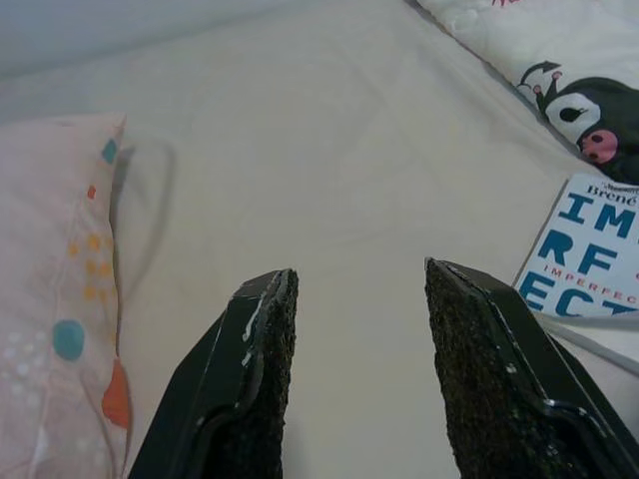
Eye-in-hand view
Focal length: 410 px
Input: At what distance from the camera does the surface at [273, 223] appear (cm)? Tell me briefly.
Output: 47.4 cm.
Input: Please tell me the depth of the surface at [511, 374] as seen from the camera. In cm, please. Tell me briefly.
Output: That's 6.3 cm.
Input: Is the surface at [511, 35] or the surface at [349, 196] the nearer one? Tell me briefly.
Output: the surface at [349, 196]
